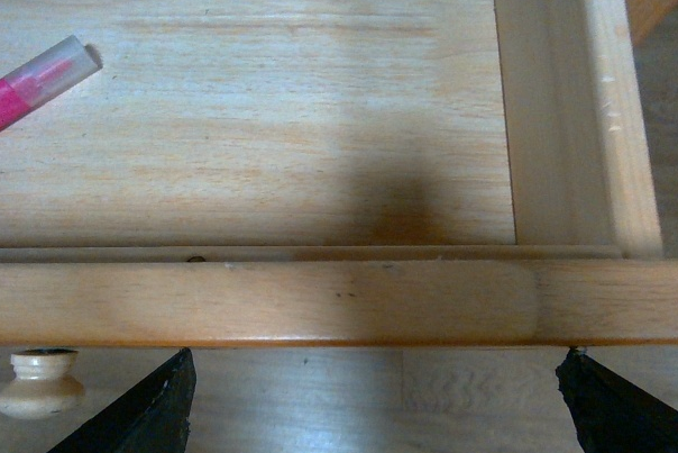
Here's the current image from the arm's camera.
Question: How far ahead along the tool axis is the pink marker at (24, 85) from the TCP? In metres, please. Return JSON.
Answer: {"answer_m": 0.139}

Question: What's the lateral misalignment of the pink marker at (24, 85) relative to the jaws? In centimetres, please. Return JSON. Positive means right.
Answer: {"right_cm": -15.0}

